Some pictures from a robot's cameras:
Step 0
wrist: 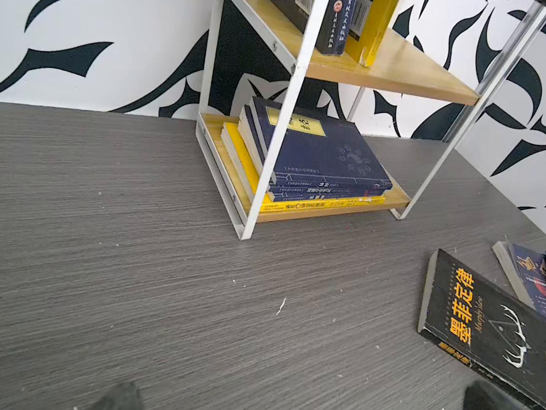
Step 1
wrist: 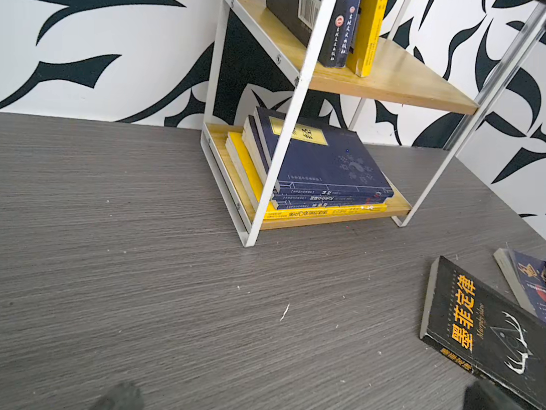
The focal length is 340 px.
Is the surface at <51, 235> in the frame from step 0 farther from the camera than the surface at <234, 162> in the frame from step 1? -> Nope
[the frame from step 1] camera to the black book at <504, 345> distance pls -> Approximately 40.8cm
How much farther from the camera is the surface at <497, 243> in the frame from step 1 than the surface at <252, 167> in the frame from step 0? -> 19.0cm
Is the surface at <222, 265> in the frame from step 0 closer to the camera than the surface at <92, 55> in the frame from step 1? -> Yep
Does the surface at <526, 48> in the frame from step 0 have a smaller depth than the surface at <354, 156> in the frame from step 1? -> Nope
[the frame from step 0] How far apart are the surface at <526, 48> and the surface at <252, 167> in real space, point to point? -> Approximately 78.3cm
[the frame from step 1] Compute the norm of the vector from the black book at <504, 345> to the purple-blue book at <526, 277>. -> Approximately 18.6cm
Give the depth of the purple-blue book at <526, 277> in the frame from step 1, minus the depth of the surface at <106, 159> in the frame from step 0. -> 9.6cm
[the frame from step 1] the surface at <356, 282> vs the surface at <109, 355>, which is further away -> The surface at <356, 282>
